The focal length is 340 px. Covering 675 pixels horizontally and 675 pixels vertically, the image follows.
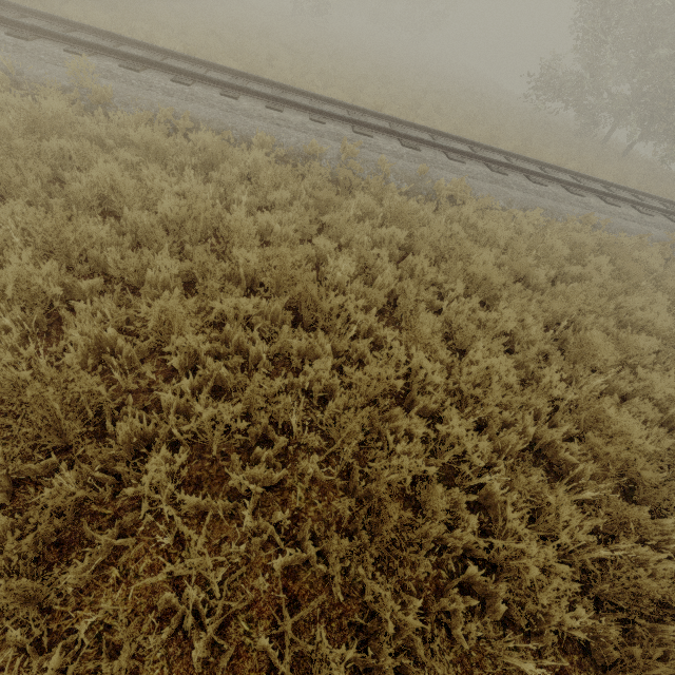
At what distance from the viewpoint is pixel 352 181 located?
7.00 metres

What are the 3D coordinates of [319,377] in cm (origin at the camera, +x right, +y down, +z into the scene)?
(-20, 42, 362)

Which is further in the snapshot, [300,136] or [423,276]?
[300,136]

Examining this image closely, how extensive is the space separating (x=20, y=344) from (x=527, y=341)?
242 inches

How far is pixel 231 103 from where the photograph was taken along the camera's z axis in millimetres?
7941

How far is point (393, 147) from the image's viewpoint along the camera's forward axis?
888 cm

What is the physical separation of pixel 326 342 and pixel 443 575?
2.45 meters

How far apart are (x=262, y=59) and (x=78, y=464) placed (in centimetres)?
1762

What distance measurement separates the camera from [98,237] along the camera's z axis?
4035mm

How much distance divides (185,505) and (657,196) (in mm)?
17761

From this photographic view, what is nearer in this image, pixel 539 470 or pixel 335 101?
pixel 539 470

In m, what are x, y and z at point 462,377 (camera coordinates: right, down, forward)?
(1.50, 0.47, 4.04)

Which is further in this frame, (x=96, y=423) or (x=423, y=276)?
(x=423, y=276)

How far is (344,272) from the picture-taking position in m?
4.81

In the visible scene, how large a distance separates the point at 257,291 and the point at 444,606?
391 cm

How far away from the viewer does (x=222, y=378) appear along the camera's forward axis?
3383 mm

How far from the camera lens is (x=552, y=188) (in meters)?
10.2

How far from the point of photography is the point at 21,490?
249 centimetres

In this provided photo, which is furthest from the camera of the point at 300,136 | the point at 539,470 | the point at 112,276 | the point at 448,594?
the point at 300,136

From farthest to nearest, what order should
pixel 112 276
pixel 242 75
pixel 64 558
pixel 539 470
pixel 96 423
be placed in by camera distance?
pixel 242 75 > pixel 112 276 > pixel 539 470 > pixel 96 423 > pixel 64 558

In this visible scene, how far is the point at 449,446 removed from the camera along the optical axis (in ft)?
11.6

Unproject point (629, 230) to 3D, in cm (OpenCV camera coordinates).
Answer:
(847, -311, 980)

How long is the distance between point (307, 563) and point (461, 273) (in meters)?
4.98
